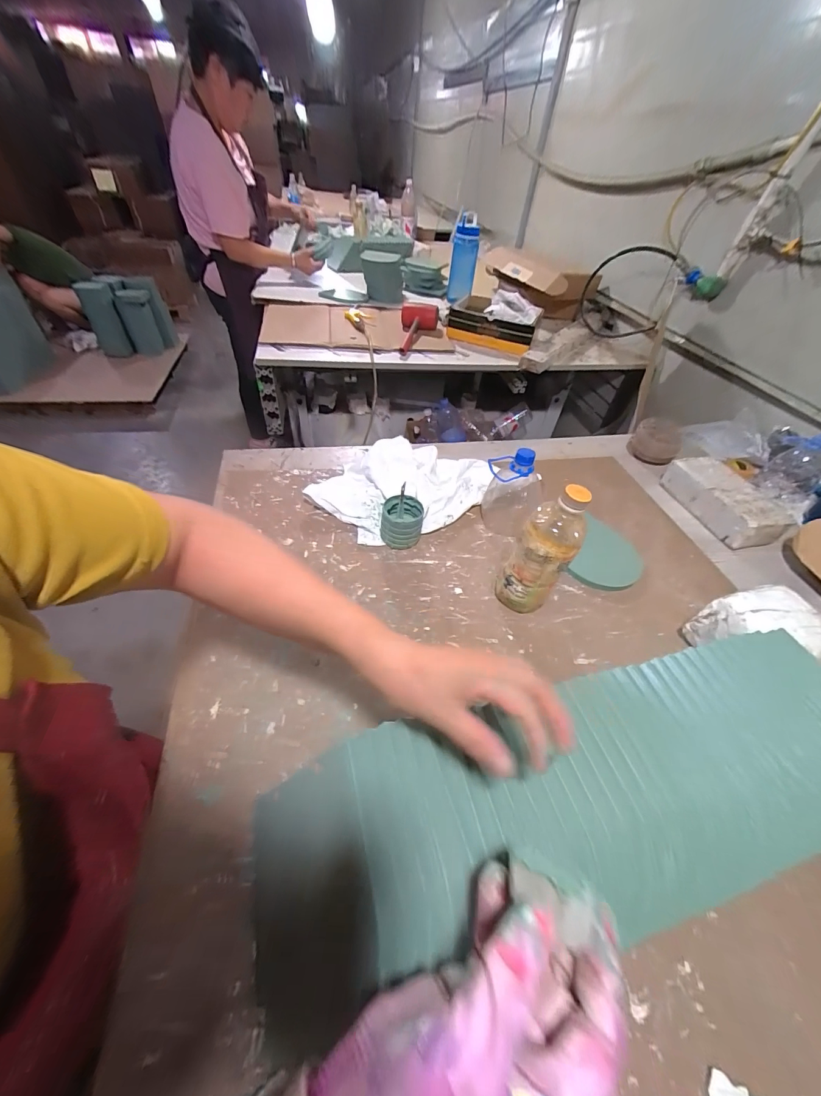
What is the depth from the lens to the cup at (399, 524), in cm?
59.8
